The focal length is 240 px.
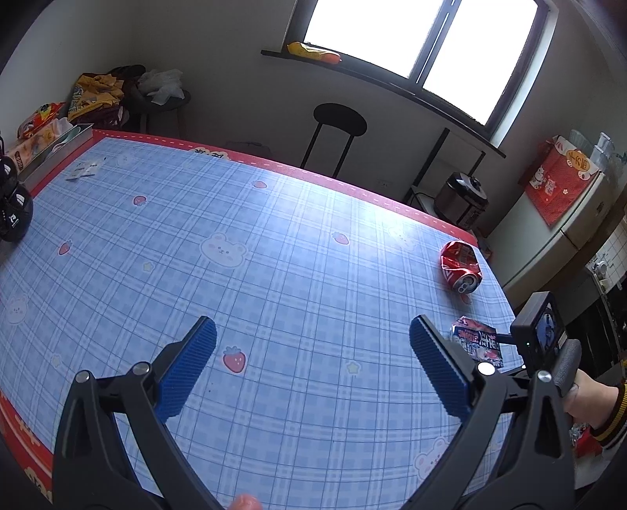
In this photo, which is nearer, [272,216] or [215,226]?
[215,226]

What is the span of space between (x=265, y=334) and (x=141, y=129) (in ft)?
3.625

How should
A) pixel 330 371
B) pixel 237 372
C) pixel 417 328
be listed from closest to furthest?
1. pixel 417 328
2. pixel 237 372
3. pixel 330 371

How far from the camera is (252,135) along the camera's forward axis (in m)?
1.131

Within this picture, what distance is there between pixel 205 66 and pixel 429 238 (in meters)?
1.203

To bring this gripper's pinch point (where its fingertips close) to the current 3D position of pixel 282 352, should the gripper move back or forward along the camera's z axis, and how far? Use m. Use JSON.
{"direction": "forward", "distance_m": 0.117}

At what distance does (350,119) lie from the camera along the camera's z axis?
3.018ft

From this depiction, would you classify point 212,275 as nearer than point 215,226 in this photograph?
Yes

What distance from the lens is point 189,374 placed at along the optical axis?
7.8 centimetres

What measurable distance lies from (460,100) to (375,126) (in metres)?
0.654

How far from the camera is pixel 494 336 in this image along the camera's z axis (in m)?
0.303

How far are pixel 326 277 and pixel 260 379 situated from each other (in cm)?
16.5

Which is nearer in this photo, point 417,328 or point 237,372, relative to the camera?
point 417,328

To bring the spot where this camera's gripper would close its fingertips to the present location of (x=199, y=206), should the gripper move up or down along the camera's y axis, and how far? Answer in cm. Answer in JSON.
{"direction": "up", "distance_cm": 10.6}

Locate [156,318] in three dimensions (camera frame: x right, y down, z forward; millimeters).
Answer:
(-178, 76, 223)

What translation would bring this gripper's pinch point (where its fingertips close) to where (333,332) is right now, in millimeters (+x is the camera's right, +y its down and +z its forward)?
(24, 63, 150)

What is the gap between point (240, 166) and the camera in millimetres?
453

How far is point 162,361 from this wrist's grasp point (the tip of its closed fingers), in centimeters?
8.3

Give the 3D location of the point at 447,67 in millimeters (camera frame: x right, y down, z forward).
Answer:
(763, -1050, 913)

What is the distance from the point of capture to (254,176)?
0.442m

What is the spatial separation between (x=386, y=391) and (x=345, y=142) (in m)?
1.206

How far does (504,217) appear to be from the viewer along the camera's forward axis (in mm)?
1368

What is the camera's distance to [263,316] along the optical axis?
270 millimetres

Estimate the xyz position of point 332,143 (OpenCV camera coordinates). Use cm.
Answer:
(10.0, -57.2, 119.2)

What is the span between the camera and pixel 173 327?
0.225 metres

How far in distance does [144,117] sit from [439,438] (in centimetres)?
136.3

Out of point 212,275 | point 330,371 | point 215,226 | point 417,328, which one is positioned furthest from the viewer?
point 215,226
